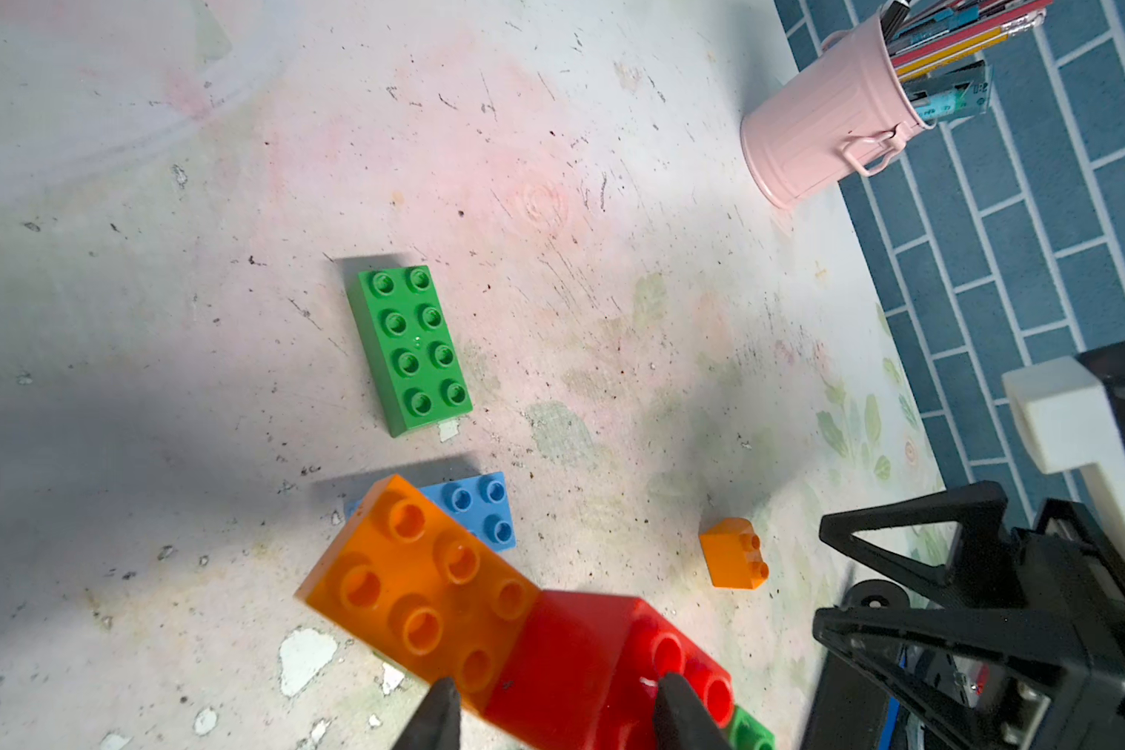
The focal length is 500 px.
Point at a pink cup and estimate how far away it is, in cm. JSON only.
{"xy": [825, 131], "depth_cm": 39.4}
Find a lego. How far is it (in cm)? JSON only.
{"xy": [409, 349], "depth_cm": 20.6}
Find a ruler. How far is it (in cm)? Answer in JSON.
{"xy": [955, 95], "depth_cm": 37.9}
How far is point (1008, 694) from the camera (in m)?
0.174
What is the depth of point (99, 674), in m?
0.151
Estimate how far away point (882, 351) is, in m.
0.537
